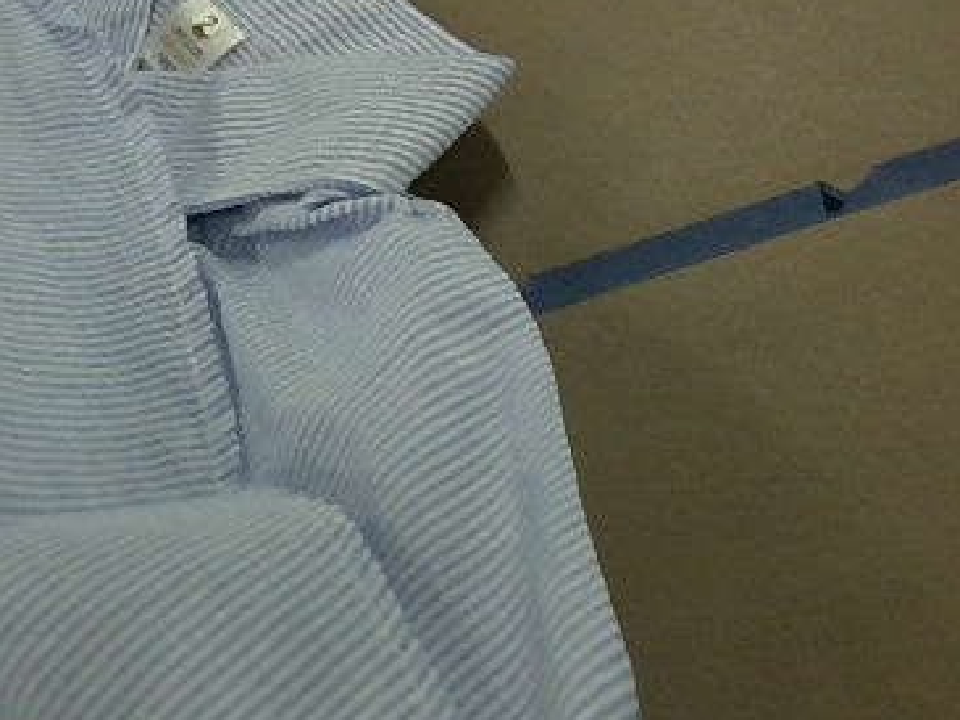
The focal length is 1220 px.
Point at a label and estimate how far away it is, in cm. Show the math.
Location: (193, 38)
Edges: (165, 68), (223, 10)
Apparent size = √((223 − 165)² + (68 − 10)²) = 82 px
Real size ≈ 2.2 cm
Distance = focal length × real size / apparent size = 1220 × 2.2 / 82 = 32.7 cm
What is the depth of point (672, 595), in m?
0.233
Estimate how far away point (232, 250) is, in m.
0.276
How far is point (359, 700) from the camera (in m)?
0.199
